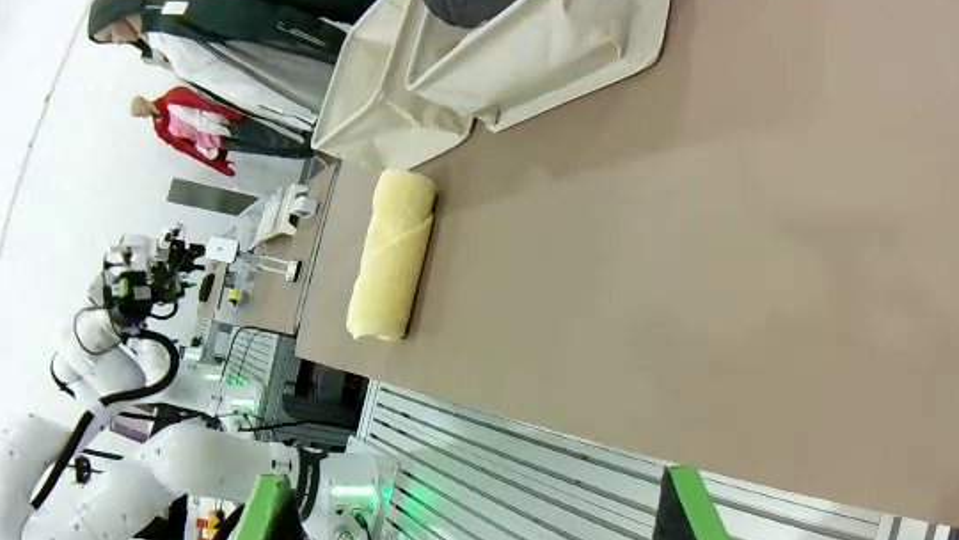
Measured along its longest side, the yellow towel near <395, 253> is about 212 mm.
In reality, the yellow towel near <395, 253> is 78 mm wide.
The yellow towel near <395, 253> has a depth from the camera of 785 mm.
